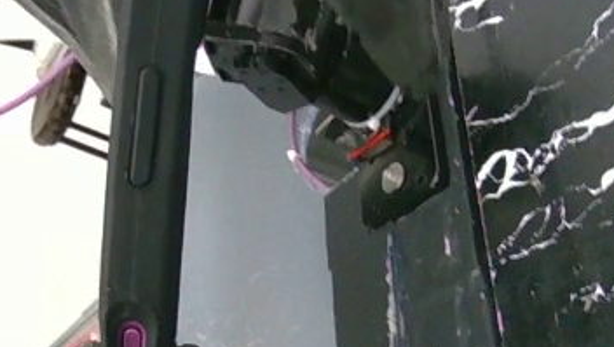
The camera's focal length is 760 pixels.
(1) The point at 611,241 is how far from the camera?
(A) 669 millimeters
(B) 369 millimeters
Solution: B
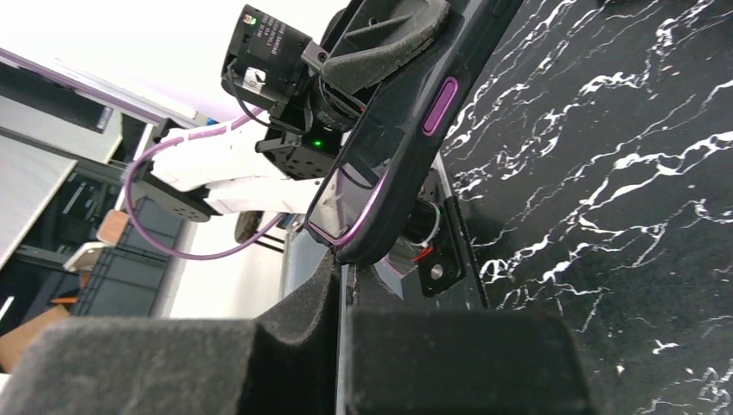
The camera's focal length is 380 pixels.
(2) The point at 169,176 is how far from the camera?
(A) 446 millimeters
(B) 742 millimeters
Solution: A
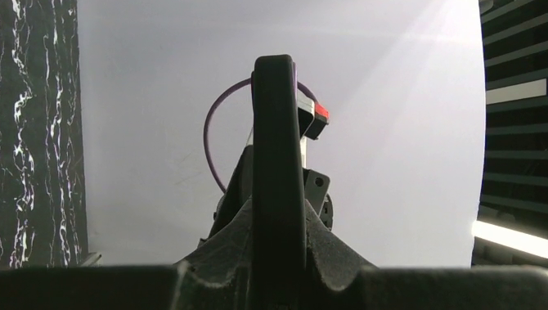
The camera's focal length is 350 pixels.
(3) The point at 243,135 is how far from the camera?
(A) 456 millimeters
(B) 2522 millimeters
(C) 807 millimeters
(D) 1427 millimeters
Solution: C
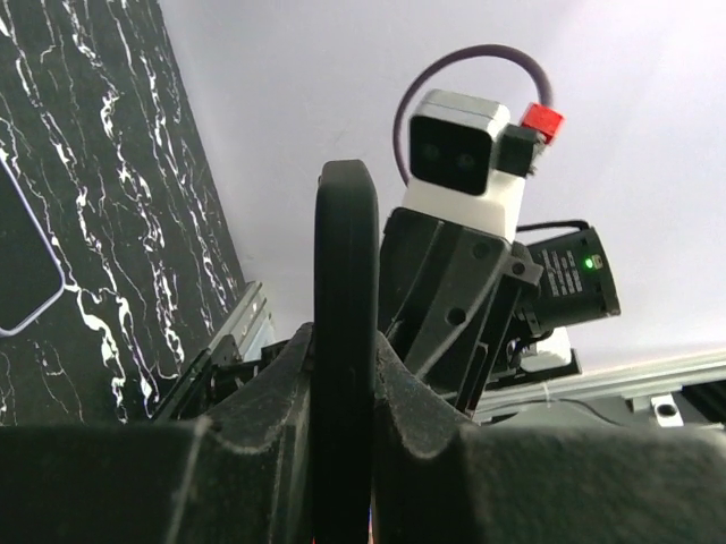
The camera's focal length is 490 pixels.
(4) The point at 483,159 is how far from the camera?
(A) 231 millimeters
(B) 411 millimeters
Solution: A
